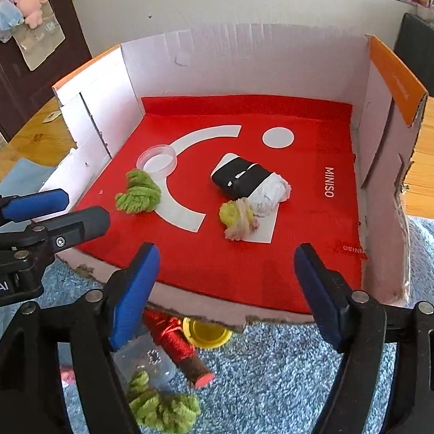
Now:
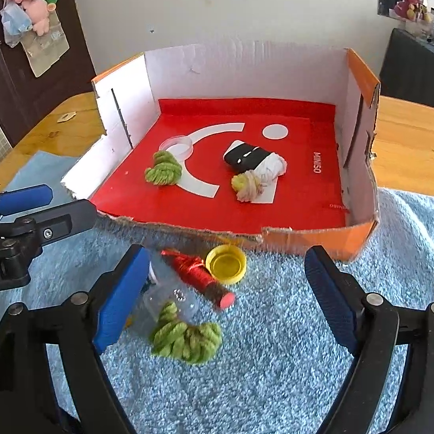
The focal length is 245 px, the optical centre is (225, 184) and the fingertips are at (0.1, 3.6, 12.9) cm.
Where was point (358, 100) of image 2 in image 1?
[387, 106]
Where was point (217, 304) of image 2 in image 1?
[193, 383]
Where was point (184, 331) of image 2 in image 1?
[156, 406]
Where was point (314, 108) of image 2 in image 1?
[327, 107]
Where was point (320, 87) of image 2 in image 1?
[334, 81]
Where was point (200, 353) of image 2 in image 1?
[175, 428]
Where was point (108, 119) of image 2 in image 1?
[77, 129]
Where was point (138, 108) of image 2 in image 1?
[114, 111]
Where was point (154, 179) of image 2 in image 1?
[126, 208]
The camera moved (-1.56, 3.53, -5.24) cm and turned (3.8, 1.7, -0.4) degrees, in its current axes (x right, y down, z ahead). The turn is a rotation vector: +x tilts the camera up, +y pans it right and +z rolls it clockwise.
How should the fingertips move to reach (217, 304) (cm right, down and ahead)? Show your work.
In image 1: (193, 383)
Lens distortion: too large to triangulate
Estimated depth ≈ 14.0 cm
Right of the camera ≈ -0.5 cm
Down from the camera ≈ 7.5 cm
From the fingertips = (right, down, depth) − fingertips = (-0.5, 7.5, 14.0) − (0.1, 3.6, 12.9) = (-0.6, 3.9, 1.1) cm
Between the fingers? no
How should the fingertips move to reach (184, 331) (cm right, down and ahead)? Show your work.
In image 1: (156, 406)
Lens distortion: too large to triangulate
Estimated depth ≈ 13.2 cm
Right of the camera ≈ -2.6 cm
Down from the camera ≈ 9.2 cm
From the fingertips = (right, down, depth) − fingertips = (-2.6, 9.2, 13.2) − (0.1, 3.6, 12.9) = (-2.7, 5.6, 0.3) cm
Between the fingers? no
